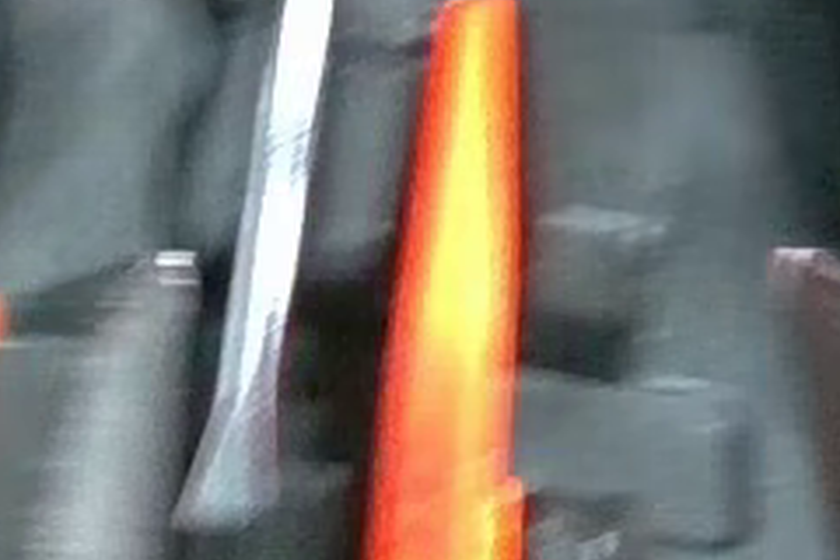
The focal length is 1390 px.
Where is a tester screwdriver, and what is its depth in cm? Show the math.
Location: (428, 474)
Endpoints: (375, 445), (507, 454)
Apparent size = √((507 − 375)² + (454 − 445)²) = 132 px
True size ≈ 1.3 cm
Depth = focal length × true size / apparent size = 1390 × 1.3 / 132 = 13.7 cm
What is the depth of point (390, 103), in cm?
15.7
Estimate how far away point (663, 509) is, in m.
0.15
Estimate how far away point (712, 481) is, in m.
0.16
